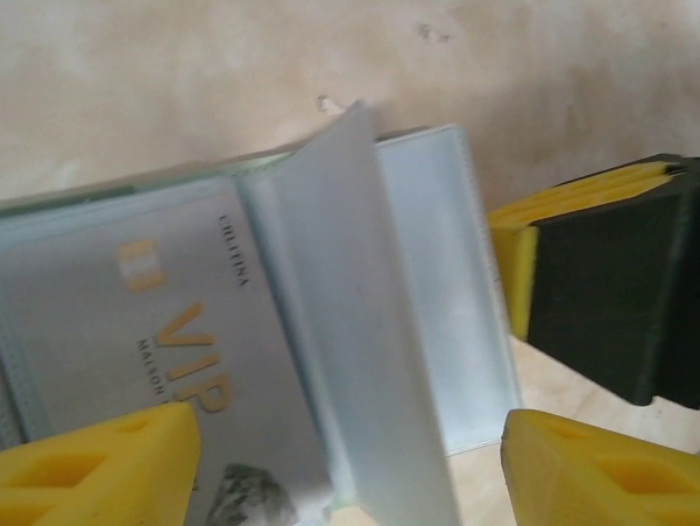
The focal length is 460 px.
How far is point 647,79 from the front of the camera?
0.223 metres

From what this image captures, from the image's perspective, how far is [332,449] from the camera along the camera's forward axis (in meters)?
0.133

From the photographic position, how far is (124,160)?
11.7 cm

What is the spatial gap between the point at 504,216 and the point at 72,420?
133 millimetres

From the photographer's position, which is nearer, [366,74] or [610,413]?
[366,74]

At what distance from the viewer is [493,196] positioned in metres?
0.174

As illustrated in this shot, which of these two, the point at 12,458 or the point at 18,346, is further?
the point at 18,346

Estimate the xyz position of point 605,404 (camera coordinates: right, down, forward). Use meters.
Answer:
(0.110, 0.061, 0.197)

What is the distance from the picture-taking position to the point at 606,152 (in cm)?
20.6

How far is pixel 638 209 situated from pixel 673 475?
0.205ft

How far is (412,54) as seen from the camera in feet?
0.524

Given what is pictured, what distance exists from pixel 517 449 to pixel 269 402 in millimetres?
64

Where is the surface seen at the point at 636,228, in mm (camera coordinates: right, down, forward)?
(68, -8, 109)

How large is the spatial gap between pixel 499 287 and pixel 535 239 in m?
0.020

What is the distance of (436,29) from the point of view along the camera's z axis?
165mm

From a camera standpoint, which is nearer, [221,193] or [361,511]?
[221,193]

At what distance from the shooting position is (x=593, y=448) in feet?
0.238

